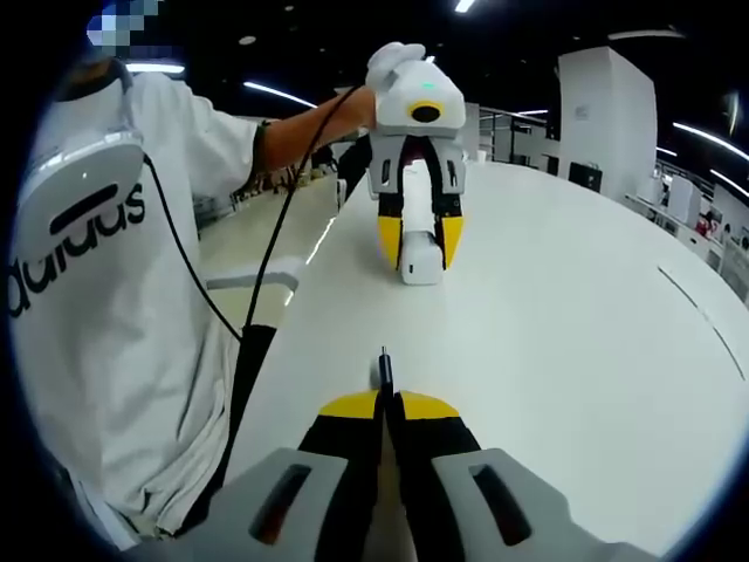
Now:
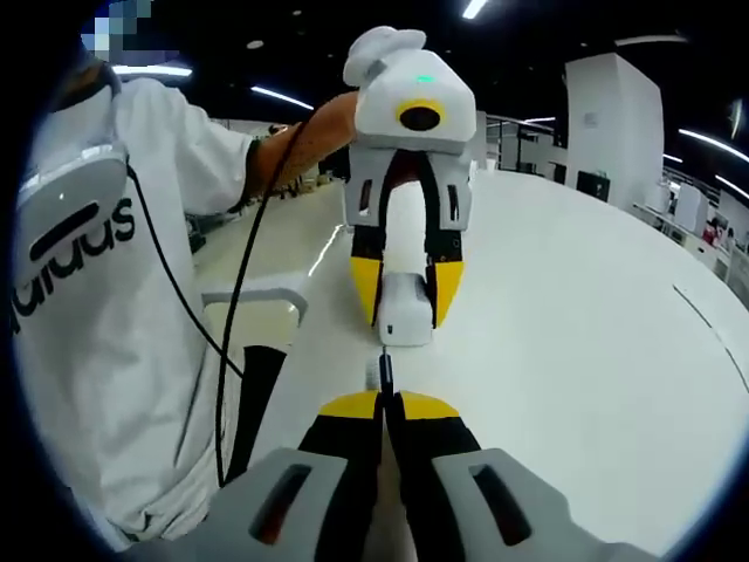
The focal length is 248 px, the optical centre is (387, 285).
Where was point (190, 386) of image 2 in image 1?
[193, 360]
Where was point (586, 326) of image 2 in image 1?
[563, 293]
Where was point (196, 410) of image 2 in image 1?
[198, 383]
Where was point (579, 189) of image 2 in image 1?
[571, 179]
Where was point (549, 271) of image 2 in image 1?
[529, 247]
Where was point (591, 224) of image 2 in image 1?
[577, 210]
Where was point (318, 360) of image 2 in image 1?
[315, 319]
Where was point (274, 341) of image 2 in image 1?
[268, 319]
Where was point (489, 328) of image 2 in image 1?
[468, 292]
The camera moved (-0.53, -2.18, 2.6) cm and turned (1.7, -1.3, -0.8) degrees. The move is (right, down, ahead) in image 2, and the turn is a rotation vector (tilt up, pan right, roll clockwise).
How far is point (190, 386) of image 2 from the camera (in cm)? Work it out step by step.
Same point in image 1: (193, 360)
Lens distortion: too large to triangulate
Depth ≈ 19.3 cm
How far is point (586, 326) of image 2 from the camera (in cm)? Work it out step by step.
Same point in image 1: (563, 293)
Lens distortion: too large to triangulate
Depth ≈ 17.6 cm
